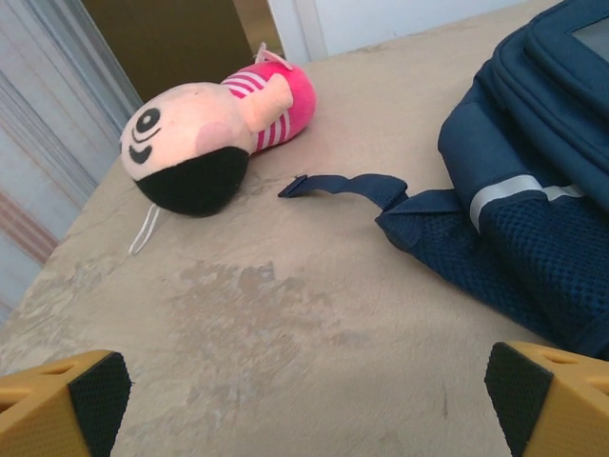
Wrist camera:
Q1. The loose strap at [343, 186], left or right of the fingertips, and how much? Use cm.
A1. right 2.6cm

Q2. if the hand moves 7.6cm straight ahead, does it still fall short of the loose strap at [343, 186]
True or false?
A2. true

